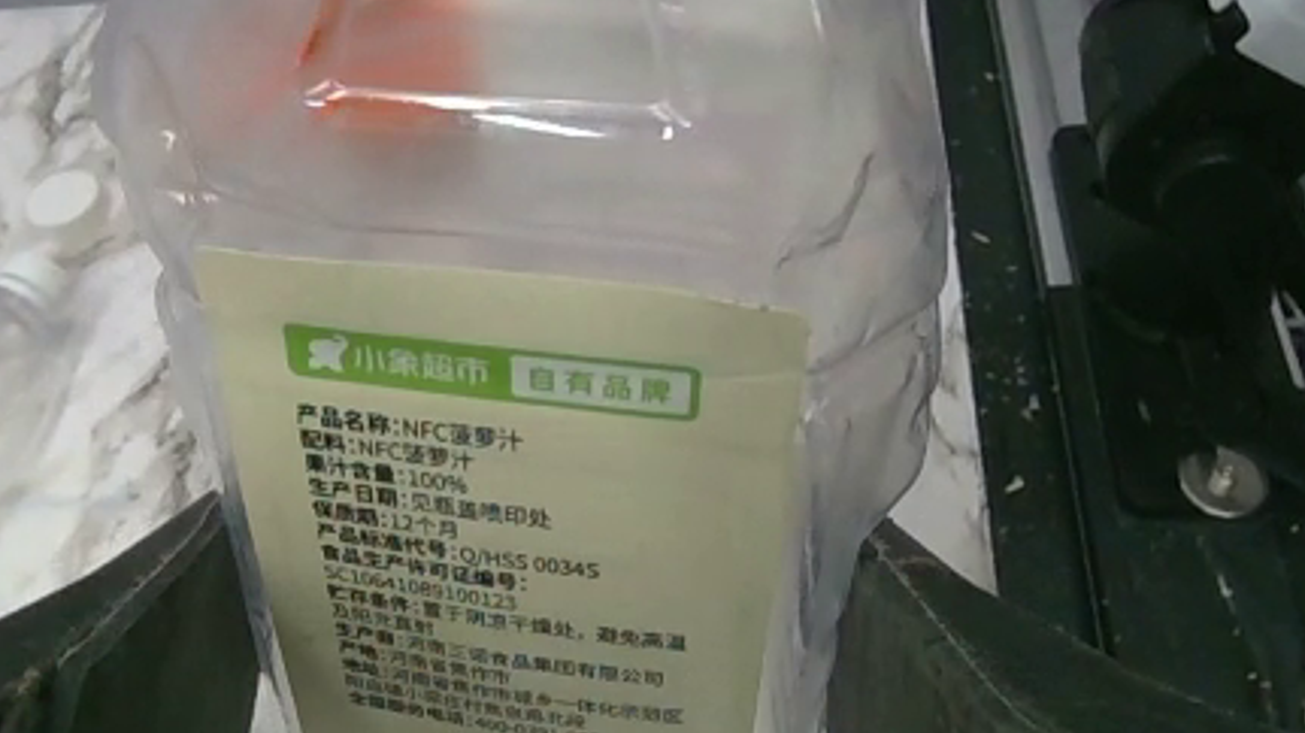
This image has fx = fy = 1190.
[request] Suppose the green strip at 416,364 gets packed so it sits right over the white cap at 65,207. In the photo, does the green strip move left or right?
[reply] left
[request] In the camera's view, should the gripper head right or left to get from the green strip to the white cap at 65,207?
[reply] left
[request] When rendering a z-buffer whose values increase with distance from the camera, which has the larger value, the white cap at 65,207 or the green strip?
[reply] the white cap
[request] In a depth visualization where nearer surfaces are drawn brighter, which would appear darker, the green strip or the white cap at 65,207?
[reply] the white cap
